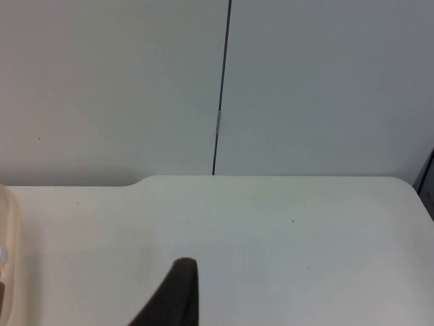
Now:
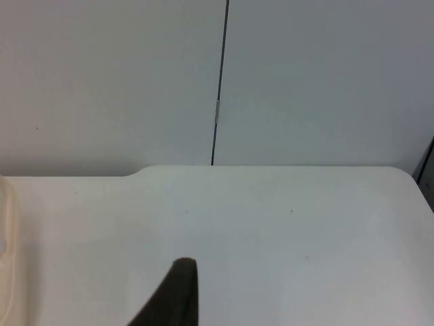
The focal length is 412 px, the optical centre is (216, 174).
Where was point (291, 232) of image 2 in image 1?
[292, 242]
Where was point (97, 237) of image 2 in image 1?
[99, 246]
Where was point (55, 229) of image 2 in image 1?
[57, 239]
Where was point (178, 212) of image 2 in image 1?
[179, 221]
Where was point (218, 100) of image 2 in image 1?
[219, 111]
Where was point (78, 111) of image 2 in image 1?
[80, 121]
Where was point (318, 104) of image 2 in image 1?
[318, 115]
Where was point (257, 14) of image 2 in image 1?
[258, 26]
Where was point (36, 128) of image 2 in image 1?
[39, 138]
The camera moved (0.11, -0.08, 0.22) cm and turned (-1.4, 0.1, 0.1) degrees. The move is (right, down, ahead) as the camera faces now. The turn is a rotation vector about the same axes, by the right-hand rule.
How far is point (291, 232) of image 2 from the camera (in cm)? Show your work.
In image 1: (292, 242)
Lens distortion: small
Without the rotation = (292, 242) rotated by (1.4, -0.1, -0.1) degrees = (291, 232)
Disparity in x = 291 - 291 = 0 px, too small to triangulate
Estimated depth: about 66.4 cm
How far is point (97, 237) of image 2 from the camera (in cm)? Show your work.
In image 1: (99, 246)
Lens distortion: small
Without the rotation = (99, 246) rotated by (1.4, -0.1, -0.1) degrees = (99, 236)
Disparity in x = 99 - 97 = 2 px, too small to triangulate
Estimated depth: about 62.8 cm
